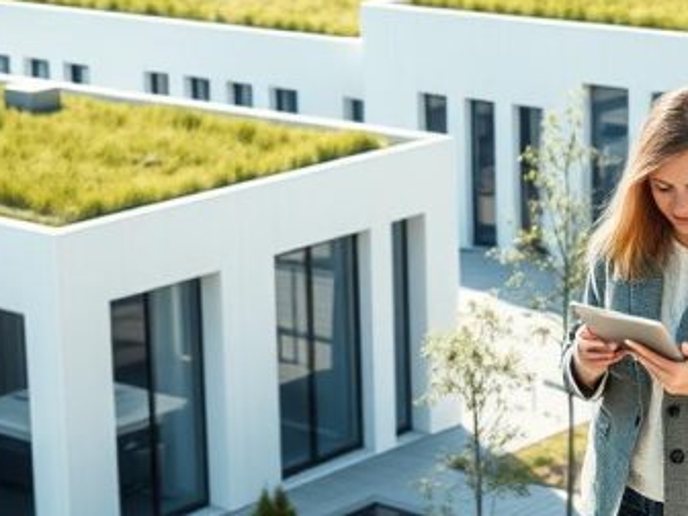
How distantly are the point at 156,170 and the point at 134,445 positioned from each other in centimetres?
266

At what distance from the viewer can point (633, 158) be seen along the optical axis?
17.7 feet

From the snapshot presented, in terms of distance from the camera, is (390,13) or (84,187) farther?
(390,13)

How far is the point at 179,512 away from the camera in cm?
1909

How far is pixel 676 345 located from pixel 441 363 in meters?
11.7

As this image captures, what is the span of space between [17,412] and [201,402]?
1713mm

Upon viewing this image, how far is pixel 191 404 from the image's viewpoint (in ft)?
62.8

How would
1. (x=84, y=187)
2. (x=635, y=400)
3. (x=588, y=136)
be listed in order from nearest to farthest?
(x=635, y=400) < (x=84, y=187) < (x=588, y=136)

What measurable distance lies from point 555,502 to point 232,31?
1264cm

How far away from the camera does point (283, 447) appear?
65.9 feet

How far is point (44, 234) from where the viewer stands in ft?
57.5

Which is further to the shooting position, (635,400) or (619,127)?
(619,127)

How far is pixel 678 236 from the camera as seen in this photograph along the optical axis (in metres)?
5.34

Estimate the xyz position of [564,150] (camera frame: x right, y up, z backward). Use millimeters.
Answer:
(2224, 1085, -20692)

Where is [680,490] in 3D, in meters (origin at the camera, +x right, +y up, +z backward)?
(0.89, -0.61, -5.42)

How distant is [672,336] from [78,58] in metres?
27.4

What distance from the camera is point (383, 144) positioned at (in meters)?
20.9

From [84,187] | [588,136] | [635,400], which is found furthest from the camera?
[588,136]

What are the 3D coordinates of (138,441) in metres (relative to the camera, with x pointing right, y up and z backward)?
(-1.84, -1.64, -18.80)

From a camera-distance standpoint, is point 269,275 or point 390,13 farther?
point 390,13

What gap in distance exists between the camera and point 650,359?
5.11 metres

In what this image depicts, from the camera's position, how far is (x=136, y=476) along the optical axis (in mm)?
18814

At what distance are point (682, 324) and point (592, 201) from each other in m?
20.8
